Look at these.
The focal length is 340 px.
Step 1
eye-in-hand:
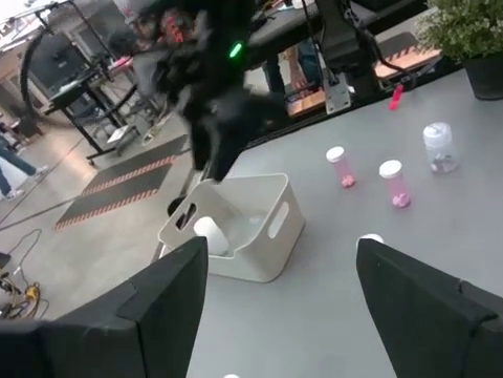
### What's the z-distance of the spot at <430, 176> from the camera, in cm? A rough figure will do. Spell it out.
Forty-six centimetres.

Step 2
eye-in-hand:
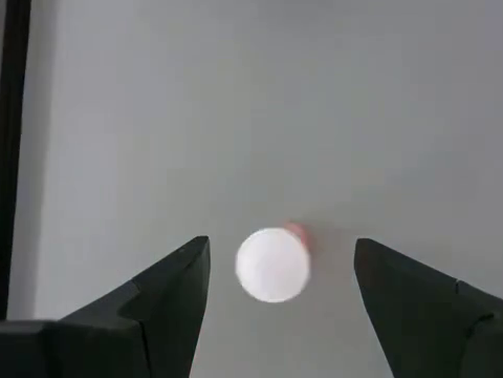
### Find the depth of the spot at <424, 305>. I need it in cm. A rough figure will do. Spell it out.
Seven centimetres.

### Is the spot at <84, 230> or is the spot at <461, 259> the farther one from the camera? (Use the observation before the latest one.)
The spot at <84, 230>.

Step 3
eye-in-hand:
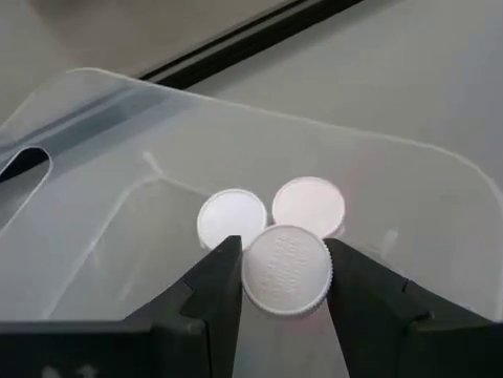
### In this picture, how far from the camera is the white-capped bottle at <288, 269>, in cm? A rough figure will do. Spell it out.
Nine centimetres.

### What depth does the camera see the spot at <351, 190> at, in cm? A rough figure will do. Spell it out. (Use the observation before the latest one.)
Eighteen centimetres.

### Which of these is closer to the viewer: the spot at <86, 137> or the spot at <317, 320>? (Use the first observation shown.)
The spot at <317, 320>.

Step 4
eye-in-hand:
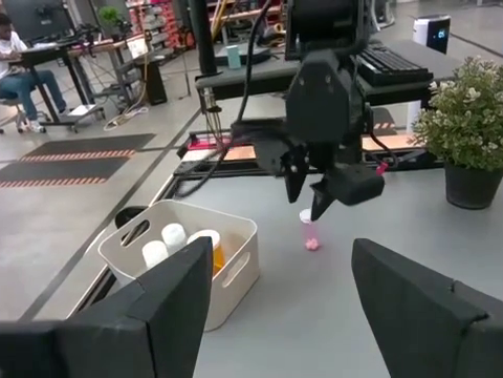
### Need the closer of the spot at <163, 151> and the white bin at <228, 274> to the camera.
The white bin at <228, 274>.

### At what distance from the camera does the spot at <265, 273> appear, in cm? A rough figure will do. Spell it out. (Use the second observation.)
Thirteen centimetres.

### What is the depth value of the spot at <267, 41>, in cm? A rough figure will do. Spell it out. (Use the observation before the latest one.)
Twenty-seven centimetres.

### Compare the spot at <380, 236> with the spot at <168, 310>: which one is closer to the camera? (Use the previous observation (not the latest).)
The spot at <168, 310>.

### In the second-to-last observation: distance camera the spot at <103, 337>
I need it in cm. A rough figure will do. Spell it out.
Three centimetres.

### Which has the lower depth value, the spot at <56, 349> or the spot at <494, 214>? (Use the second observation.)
The spot at <56, 349>.

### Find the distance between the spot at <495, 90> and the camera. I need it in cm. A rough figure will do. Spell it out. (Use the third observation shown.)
Twenty-two centimetres.

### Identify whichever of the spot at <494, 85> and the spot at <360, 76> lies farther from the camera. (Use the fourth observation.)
The spot at <360, 76>.

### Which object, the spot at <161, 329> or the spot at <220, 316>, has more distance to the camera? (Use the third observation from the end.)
The spot at <220, 316>.

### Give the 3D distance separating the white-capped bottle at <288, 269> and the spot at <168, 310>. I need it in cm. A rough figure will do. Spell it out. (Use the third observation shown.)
Four centimetres.

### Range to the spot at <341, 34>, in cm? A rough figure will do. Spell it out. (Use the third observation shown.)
Twenty-seven centimetres.

